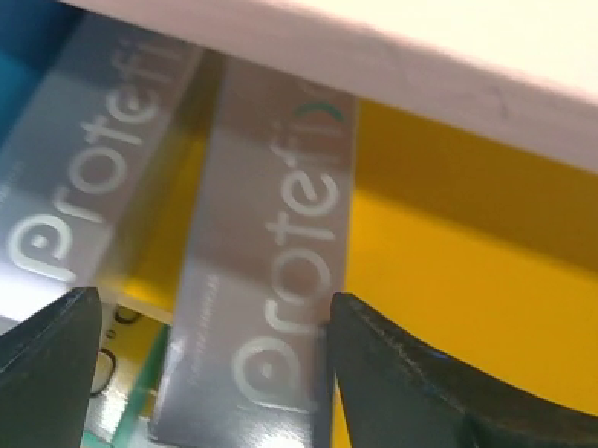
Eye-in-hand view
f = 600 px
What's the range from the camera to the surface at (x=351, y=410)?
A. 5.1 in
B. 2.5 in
A.
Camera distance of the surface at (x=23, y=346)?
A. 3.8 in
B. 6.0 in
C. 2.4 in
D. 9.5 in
A.
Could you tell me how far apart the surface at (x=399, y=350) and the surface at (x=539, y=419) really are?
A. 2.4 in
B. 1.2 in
B.
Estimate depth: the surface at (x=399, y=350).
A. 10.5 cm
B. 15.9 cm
A.
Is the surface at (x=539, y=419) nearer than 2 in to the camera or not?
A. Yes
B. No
B.
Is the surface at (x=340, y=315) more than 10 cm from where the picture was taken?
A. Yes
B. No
A.
